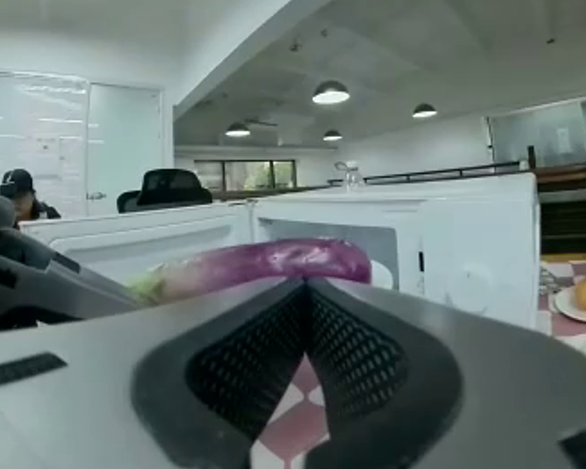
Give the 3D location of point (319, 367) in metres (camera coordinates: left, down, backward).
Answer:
(-0.010, 0.056, -0.115)

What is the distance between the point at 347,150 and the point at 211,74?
151.78 inches

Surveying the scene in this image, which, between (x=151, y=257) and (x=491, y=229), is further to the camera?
(x=151, y=257)

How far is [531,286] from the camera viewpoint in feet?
0.57

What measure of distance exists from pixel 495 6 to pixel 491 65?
1722mm

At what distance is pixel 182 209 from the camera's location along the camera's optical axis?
412 millimetres

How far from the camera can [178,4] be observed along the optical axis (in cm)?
236.6

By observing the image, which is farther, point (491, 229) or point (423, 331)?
point (491, 229)

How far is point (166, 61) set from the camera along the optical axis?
284.1 cm

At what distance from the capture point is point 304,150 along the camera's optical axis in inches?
222.26

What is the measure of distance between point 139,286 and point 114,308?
0.207 feet

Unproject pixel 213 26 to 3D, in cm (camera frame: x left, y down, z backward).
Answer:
(83.9, -197.2, -207.7)

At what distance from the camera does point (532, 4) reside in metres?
1.85

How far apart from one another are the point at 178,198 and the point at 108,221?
114.4 centimetres

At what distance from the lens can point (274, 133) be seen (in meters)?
5.58

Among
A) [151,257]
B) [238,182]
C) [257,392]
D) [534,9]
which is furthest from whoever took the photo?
[238,182]

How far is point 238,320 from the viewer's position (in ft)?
0.28

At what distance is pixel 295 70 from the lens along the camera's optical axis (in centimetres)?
399.0

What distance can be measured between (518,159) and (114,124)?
6.61 metres

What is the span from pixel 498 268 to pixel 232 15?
2.52 metres

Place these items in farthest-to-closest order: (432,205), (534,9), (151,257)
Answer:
1. (534,9)
2. (151,257)
3. (432,205)

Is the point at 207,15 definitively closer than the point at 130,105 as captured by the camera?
Yes

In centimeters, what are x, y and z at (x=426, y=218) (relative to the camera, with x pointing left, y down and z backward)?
(-12.1, -1.0, -23.2)
